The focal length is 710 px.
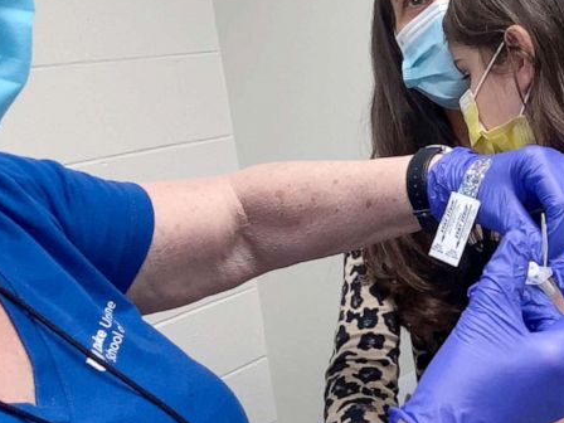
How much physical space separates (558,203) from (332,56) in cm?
141

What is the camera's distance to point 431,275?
4.54ft

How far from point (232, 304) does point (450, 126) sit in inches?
50.2

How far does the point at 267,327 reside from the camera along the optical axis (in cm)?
269

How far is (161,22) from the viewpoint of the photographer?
2.36m

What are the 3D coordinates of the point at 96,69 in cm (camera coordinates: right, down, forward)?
(-52, -41, 223)

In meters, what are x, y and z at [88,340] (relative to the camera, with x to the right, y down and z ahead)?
(-0.19, 0.13, 0.79)

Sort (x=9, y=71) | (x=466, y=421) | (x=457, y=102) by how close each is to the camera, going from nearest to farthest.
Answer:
1. (x=466, y=421)
2. (x=9, y=71)
3. (x=457, y=102)

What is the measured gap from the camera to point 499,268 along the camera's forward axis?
0.78 meters

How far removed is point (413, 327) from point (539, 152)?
58cm

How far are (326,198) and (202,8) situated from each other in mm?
1578

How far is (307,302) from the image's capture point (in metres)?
2.48

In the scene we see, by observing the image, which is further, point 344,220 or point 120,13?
point 120,13

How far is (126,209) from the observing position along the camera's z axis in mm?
980

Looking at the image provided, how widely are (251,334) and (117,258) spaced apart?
5.75ft

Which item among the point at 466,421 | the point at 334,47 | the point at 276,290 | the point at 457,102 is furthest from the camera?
the point at 276,290

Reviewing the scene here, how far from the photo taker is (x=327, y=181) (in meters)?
1.06

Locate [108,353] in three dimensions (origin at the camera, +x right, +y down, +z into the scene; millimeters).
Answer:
(-176, 149, 791)

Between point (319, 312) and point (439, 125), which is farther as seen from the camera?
point (319, 312)

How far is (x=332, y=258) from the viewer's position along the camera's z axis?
2321 mm

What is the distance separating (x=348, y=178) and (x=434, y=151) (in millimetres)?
136

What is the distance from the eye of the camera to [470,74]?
124 centimetres
